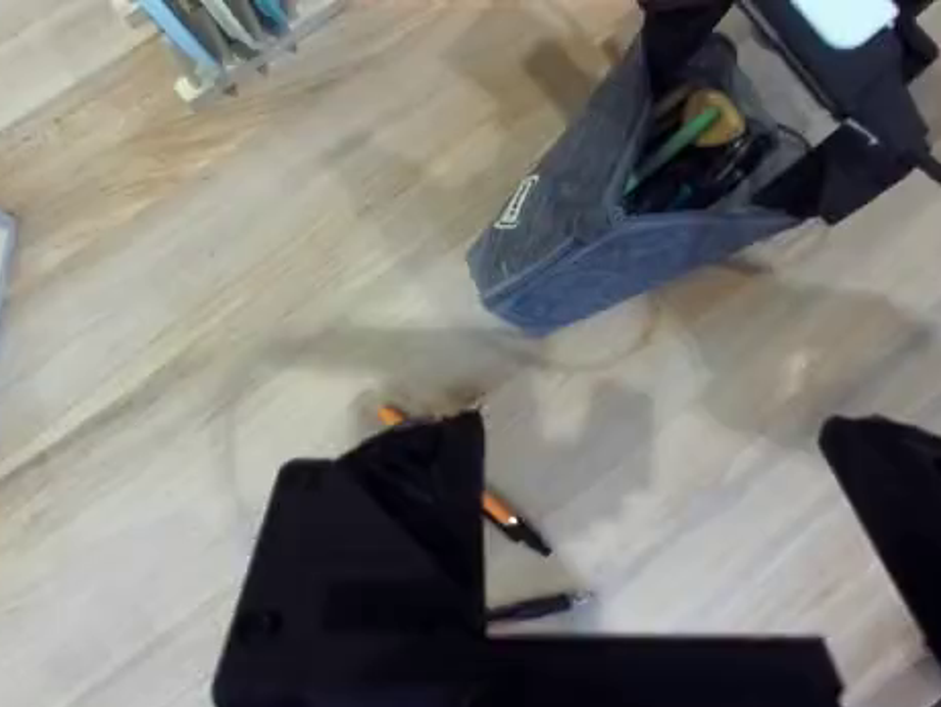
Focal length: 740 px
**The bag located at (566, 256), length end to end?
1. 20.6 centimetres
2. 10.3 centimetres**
1

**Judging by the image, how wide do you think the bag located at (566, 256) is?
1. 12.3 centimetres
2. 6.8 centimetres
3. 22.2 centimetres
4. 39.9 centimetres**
1

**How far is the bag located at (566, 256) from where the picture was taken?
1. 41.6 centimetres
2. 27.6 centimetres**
1

